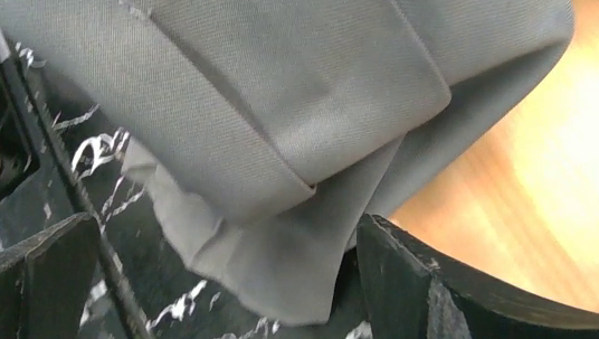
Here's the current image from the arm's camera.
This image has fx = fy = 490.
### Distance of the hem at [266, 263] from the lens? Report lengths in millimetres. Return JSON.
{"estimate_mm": 261}

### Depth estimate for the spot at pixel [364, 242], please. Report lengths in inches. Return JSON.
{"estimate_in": 5.8}

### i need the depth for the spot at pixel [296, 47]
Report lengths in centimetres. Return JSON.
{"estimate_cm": 11.9}

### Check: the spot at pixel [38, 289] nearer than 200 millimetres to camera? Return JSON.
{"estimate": true}

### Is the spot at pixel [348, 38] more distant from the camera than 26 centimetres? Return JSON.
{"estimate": false}

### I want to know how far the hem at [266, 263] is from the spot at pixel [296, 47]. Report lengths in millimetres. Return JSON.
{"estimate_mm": 163}

